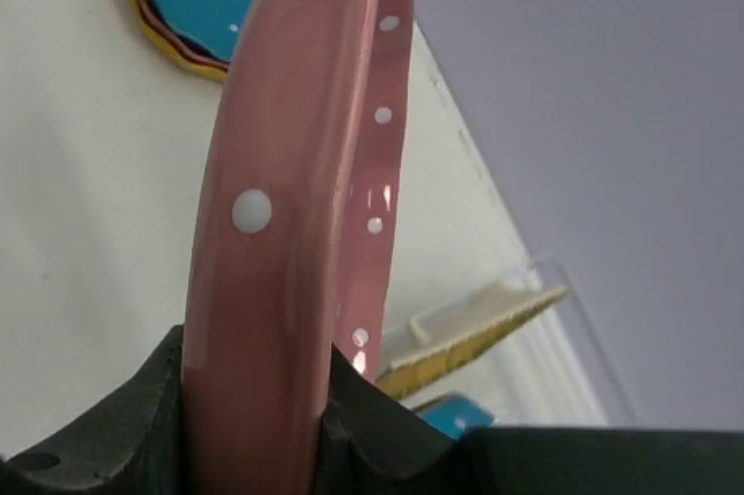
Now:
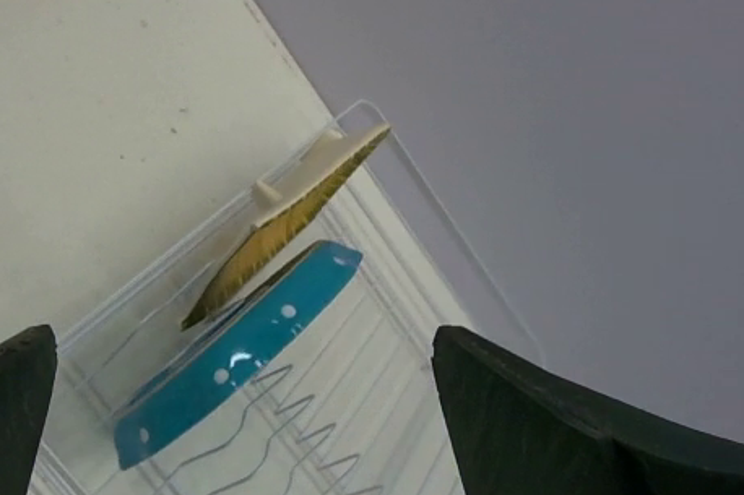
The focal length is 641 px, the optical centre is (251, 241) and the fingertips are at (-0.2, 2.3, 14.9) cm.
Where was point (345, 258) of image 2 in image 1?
[465, 421]
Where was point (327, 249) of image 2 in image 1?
[455, 405]
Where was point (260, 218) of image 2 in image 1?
[399, 359]
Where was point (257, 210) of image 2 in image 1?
[407, 345]
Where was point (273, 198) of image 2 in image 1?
[422, 340]
